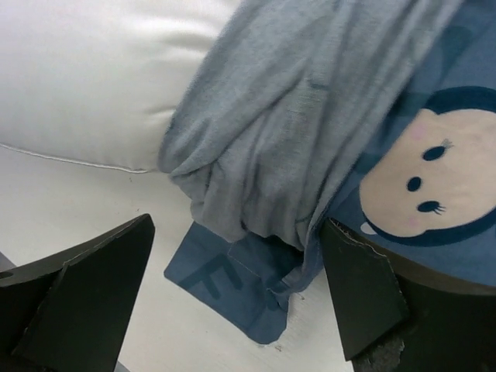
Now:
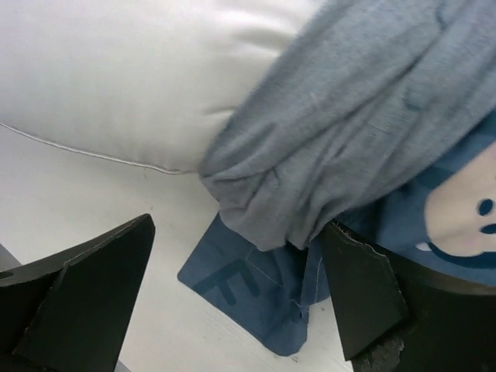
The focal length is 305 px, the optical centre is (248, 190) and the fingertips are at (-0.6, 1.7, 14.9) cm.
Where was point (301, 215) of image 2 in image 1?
[253, 204]
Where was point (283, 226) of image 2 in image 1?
[235, 216]
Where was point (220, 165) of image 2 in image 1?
[174, 162]
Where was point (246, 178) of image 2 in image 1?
[196, 172]
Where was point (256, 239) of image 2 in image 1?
[218, 230]
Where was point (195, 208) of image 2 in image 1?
[178, 208]
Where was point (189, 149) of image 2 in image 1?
[143, 149]
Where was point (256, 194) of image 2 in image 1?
[208, 186]
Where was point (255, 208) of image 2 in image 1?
[209, 200]
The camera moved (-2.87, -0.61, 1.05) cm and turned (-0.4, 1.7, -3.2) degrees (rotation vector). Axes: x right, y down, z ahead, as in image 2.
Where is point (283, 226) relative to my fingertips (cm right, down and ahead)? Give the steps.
Same point in image 1: (235, 216)
Lens distortion: small
Corrected for the turn = (235, 216) rotated by (0.4, -1.7, 3.2) degrees = (225, 213)
Shift in x = 225 - 283 = -58 px
Pixels from centre = 225 - 248 = -23 px
Depth = (focal length * move right - pixels from centre * move ahead) / shift = (305 * (-2.87) - (-23) * 1.05) / (-58) = (-875.35 - (-24.15)) / (-58) = -851.2 / (-58) = 14.7 cm
Right of the camera = (x - centre x) * depth / focal length = (283 - 248) * 14.7 / 305 = 1.7 cm
Down from the camera = (y - centre y) * depth / focal length = (226 - 190) * 14.7 / 305 = 1.7 cm
From the fingertips = (right, down, depth) - fingertips = (1.7, 1.7, 14.7) - (-0.6, 1.7, 14.9) = (2.3, 0.0, -0.2) cm
Between the fingers? maybe
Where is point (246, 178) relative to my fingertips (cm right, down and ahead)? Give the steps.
Same point in image 1: (196, 172)
Lens distortion: small
Corrected for the turn = (196, 172) rotated by (0.4, -1.7, 3.2) degrees = (188, 167)
Shift in x = 188 - 246 = -58 px
Pixels from centre = 188 - 248 = -60 px
Depth = (focal length * move right - pixels from centre * move ahead) / shift = (305 * (-2.87) - (-60) * 1.05) / (-58) = (-875.35 - (-63)) / (-58) = -812.35 / (-58) = 14.0 cm
Right of the camera = (x - centre x) * depth / focal length = (246 - 248) * 14.0 / 305 = -0.1 cm
Down from the camera = (y - centre y) * depth / focal length = (178 - 190) * 14.0 / 305 = -0.6 cm
From the fingertips = (right, down, depth) - fingertips = (-0.1, -0.6, 14.0) - (-0.6, 1.7, 14.9) = (0.5, -2.3, -0.9) cm
Between the fingers? no
